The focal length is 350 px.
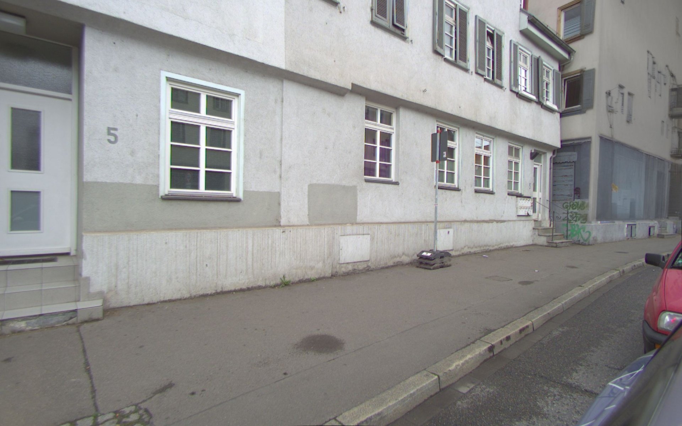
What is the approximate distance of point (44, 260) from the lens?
4.63m

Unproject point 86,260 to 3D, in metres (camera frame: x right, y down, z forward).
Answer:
(-2.97, 0.59, 4.18)

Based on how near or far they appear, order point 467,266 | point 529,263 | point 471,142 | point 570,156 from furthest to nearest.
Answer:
point 570,156 > point 471,142 > point 529,263 > point 467,266

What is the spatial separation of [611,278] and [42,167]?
1019 centimetres

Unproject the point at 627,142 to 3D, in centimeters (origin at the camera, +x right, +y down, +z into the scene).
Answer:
(1157, -254, 1401)

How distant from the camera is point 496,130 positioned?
1078cm

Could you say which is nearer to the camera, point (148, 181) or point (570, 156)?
point (148, 181)

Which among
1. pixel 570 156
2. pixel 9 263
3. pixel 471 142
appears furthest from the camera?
pixel 570 156

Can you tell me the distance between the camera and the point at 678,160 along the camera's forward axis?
55.3ft

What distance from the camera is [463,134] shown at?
9.73 metres

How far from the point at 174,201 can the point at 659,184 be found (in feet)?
66.6

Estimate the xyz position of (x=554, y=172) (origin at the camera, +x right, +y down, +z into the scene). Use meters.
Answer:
(8.90, -1.44, 14.41)

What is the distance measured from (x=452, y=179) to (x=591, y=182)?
740 centimetres

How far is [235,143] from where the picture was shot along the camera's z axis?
221 inches

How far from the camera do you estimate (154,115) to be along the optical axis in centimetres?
480

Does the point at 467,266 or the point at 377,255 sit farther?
the point at 467,266

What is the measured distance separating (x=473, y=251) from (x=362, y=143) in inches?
192

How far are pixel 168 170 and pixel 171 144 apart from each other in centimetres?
36

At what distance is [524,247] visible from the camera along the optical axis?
11214mm

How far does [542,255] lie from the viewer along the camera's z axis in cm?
965

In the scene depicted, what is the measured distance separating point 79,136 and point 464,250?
344 inches

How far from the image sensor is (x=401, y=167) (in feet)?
26.4

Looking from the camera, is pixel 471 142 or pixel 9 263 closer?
pixel 9 263
